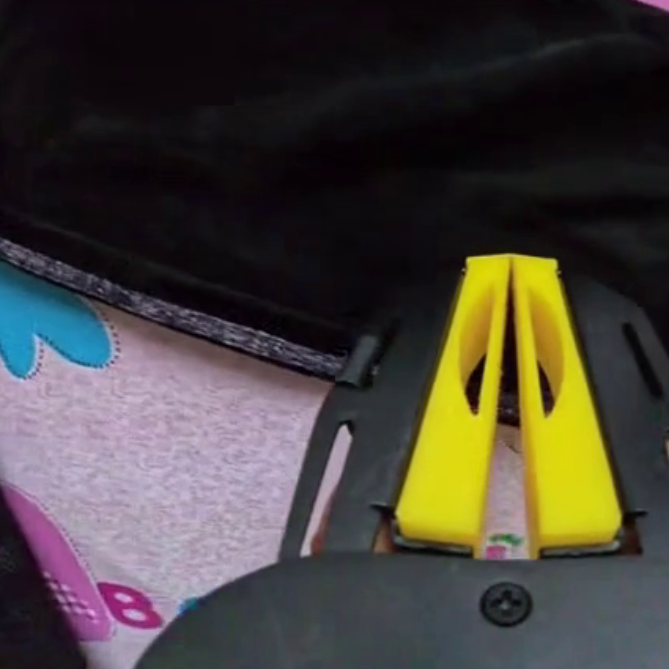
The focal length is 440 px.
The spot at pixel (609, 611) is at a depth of 4.3 cm.
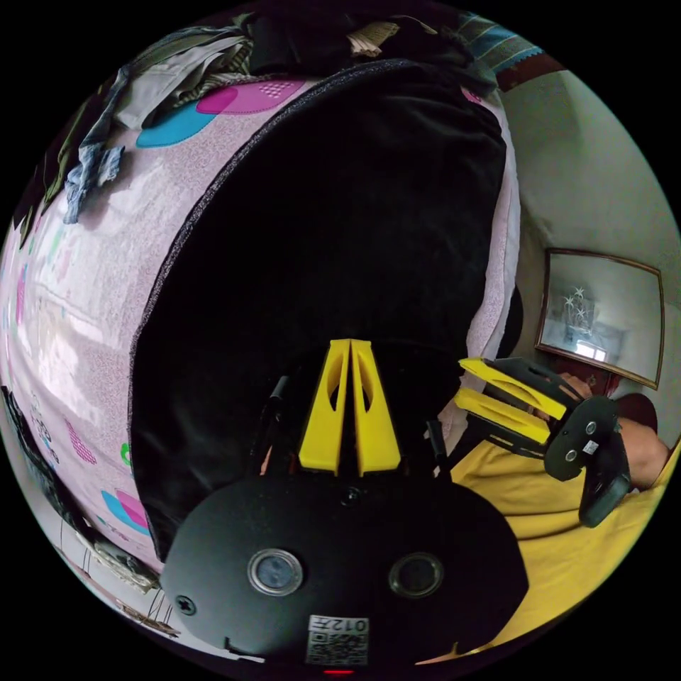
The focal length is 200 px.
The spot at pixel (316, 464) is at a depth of 6.2 cm.
